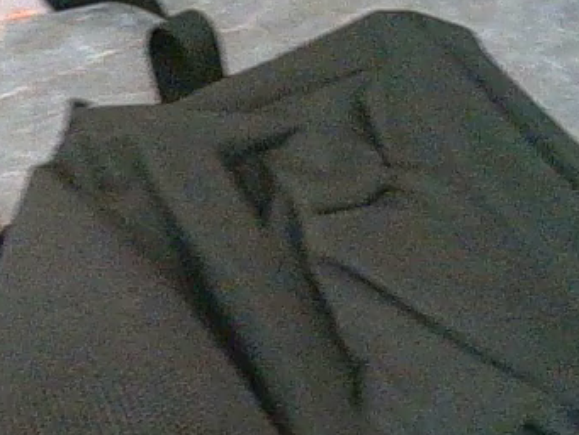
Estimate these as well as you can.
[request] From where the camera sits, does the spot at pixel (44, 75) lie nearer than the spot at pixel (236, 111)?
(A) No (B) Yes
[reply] A
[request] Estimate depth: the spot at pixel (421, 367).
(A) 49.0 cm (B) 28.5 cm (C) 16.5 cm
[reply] B
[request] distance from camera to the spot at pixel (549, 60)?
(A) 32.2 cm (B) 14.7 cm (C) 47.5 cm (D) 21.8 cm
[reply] C
